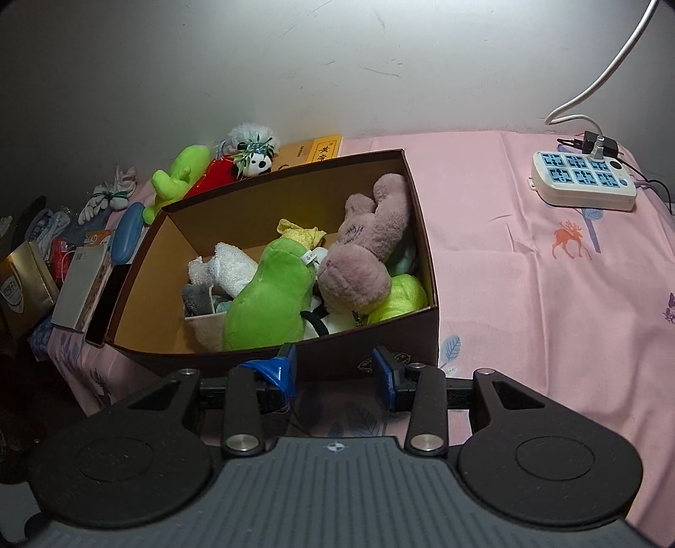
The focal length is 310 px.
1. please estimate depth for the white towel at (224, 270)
34.8cm
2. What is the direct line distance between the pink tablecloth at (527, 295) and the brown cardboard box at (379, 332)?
19.9cm
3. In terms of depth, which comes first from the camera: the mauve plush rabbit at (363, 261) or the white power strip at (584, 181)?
The mauve plush rabbit
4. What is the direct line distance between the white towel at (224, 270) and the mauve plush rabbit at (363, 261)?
17.1cm
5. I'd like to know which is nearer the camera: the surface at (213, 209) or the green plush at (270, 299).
The green plush at (270, 299)
